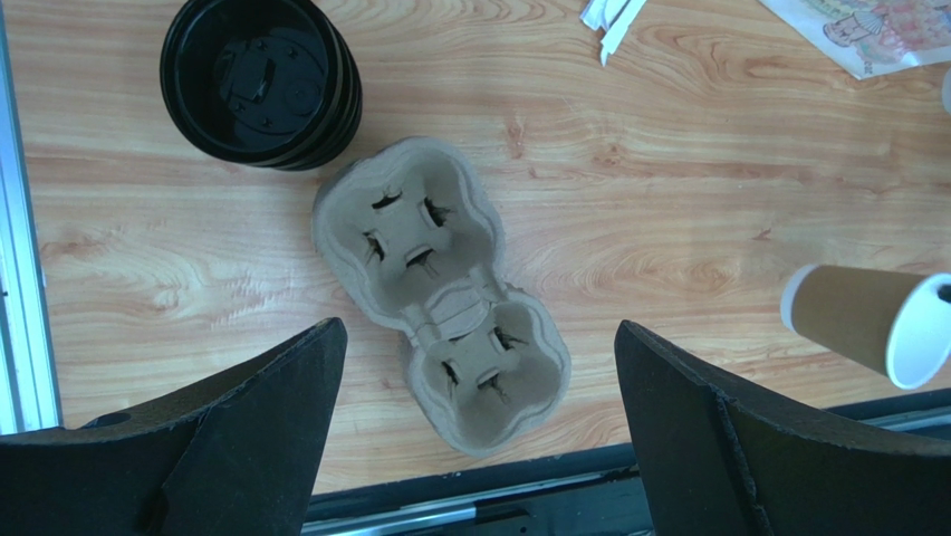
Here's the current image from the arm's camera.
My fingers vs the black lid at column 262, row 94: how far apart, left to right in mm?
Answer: Left 114 mm.
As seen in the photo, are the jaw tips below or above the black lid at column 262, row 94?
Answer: Below.
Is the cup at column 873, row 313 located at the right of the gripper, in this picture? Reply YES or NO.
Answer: YES.
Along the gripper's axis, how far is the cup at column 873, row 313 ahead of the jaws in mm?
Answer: 122 mm.
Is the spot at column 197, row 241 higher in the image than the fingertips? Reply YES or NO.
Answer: YES.
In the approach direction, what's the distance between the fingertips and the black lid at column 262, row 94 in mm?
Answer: 146 mm.
